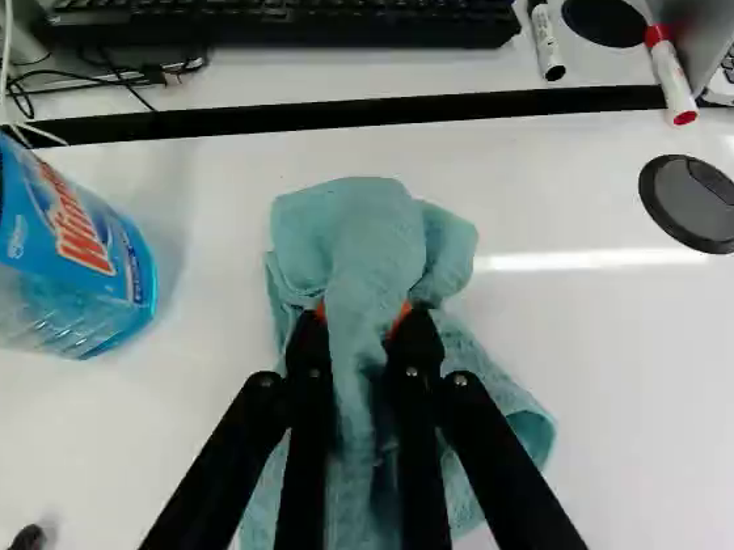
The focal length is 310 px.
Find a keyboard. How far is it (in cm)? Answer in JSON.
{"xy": [198, 3], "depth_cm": 28.5}
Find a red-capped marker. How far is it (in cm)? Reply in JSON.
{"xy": [670, 75], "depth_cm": 27.4}
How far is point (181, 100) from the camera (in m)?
0.281
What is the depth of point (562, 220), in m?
0.237
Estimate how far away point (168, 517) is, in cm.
8.1
